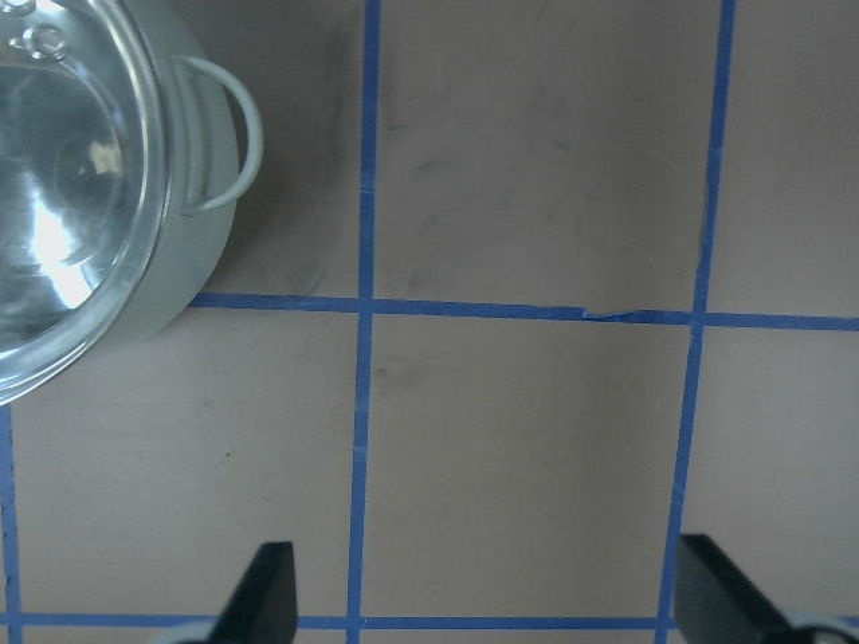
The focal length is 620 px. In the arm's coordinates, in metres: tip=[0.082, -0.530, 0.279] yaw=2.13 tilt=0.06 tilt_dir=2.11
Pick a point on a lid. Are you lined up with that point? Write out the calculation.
Lid: pixel (82, 126)
Going straight down, the gripper lands at: (427, 368)
Gap right in the picture ≈ -0.197 m
Gap up in the picture ≈ 0.154 m
Picture right, in the arm's axes = (cos(yaw), sin(yaw)) = (cos(2.13), sin(2.13)) = (-0.531, 0.848)
Picture up, in the arm's axes = (-sin(yaw), cos(yaw)) = (-0.848, -0.531)
Move = gap right * picture right + gap up * picture up = -0.197 * (-0.531, 0.848) + 0.154 * (-0.848, -0.531) = (-0.026, -0.249) m
Target = tip + move = (0.082, -0.530) + (-0.026, -0.249) = (0.056, -0.779) m
Distance to move = sqrt((-0.026)^2 + (-0.249)^2) = 0.250 m
Lined up (within 0.02 m)? 0.250 >= 0.02, so no
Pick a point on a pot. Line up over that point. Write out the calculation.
Pot: pixel (90, 86)
Going straight down, the gripper lands at: (427, 368)
Gap right in the picture ≈ -0.186 m
Gap up in the picture ≈ 0.174 m
Picture right, in the arm's axes = (cos(yaw), sin(yaw)) = (cos(2.13), sin(2.13)) = (-0.531, 0.848)
Picture up, in the arm's axes = (-sin(yaw), cos(yaw)) = (-0.848, -0.531)
Move = gap right * picture right + gap up * picture up = -0.186 * (-0.531, 0.848) + 0.174 * (-0.848, -0.531) = (-0.049, -0.250) m
Target = tip + move = (0.082, -0.530) + (-0.049, -0.250) = (0.033, -0.780) m
Distance to move = sqrt((-0.049)^2 + (-0.250)^2) = 0.255 m
Lined up before the move (within 0.02 m)? 0.255 >= 0.02, so no
